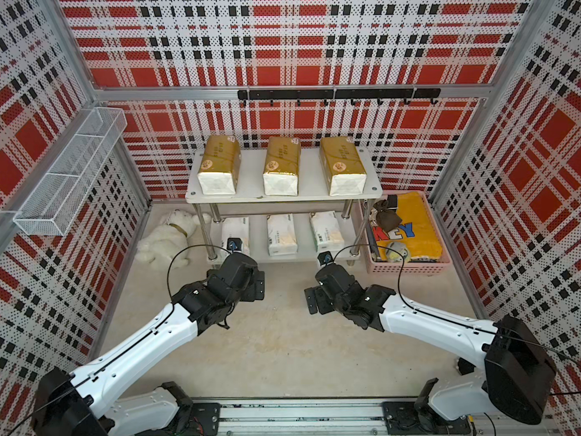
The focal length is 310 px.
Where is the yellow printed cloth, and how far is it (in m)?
(416, 229), 1.034 m
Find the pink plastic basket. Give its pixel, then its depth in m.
(401, 236), 1.023 m
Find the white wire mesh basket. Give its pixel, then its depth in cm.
(66, 184), 74.7 cm
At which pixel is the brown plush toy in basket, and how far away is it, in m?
(387, 219), 1.044 m
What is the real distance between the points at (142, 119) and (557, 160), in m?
1.162
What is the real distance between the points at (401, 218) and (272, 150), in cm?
56.1
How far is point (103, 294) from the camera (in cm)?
99.7
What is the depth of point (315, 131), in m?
1.056
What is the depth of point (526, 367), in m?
0.452
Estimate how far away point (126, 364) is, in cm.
44.0
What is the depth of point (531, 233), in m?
0.812
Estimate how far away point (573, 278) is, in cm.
69.6
